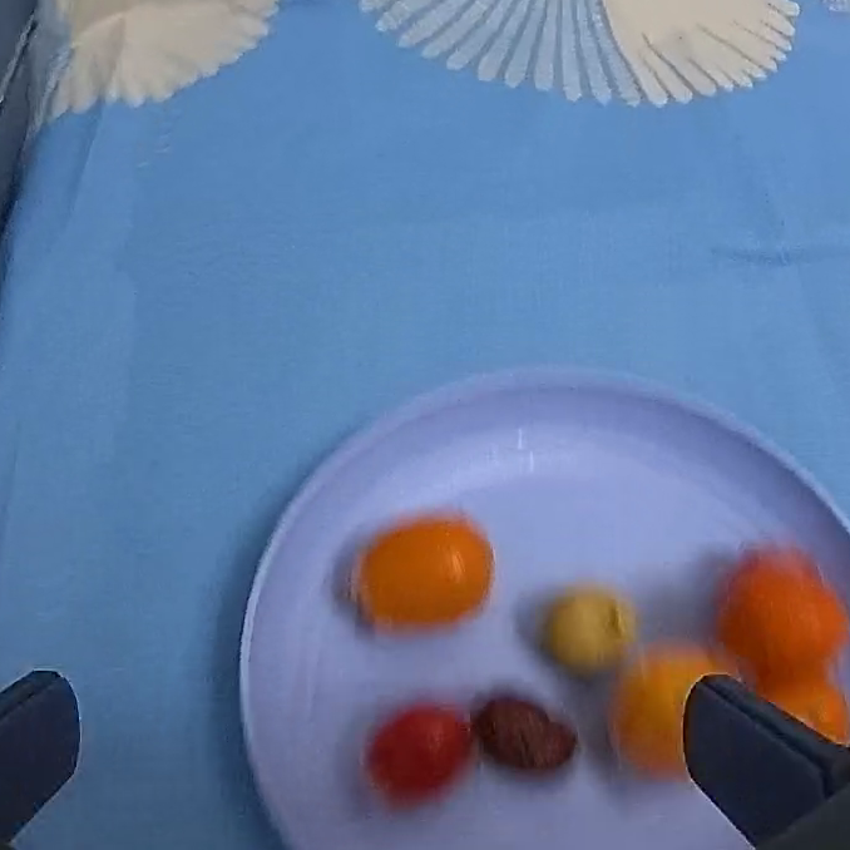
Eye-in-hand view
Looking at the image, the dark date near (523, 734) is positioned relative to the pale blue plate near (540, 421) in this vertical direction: down.
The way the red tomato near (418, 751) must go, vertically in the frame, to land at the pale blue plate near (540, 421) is up.
